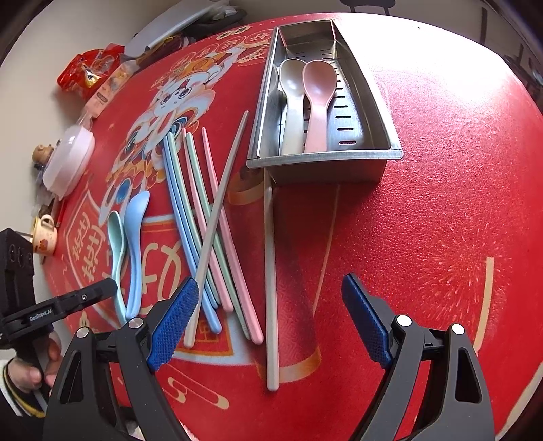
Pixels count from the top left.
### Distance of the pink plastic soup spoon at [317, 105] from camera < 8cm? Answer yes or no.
No.

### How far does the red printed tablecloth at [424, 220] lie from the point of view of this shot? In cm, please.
11.8cm.

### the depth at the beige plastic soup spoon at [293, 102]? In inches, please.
6.6in.

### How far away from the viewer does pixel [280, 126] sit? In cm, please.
17.4cm.

